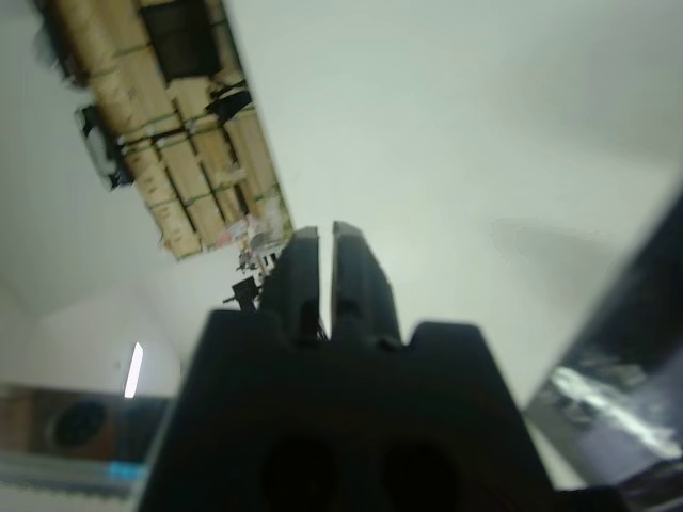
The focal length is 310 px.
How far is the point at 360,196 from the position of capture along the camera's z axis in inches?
9.43

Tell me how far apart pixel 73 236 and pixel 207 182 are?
1.340 metres

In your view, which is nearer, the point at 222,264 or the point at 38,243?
the point at 38,243

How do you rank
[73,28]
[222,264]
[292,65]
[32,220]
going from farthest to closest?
[222,264]
[32,220]
[73,28]
[292,65]

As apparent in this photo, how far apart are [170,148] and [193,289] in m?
3.101

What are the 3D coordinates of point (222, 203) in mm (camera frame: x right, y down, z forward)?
(-855, -466, 2688)

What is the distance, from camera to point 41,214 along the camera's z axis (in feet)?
8.539

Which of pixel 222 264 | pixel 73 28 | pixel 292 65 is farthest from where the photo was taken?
pixel 222 264

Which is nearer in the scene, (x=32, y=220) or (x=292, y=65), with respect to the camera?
(x=292, y=65)

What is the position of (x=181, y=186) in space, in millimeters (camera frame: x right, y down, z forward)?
(-1120, -571, 2509)

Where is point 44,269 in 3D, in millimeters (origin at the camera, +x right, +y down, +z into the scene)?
(-2468, 103, 2766)

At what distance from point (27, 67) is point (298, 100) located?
10.145 ft

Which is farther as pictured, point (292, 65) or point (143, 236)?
point (143, 236)

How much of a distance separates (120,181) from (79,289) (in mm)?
1408

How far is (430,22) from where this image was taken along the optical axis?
4.58 inches

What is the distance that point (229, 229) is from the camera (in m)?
2.786

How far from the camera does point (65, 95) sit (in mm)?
2354

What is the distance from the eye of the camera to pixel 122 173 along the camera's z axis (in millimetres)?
2183

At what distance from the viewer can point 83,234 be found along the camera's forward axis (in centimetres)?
279.1

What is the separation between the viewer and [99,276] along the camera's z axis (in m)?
2.984

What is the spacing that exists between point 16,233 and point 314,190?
3.373 meters

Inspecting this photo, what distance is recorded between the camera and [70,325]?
3309 millimetres

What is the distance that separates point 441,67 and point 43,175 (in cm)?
336.5
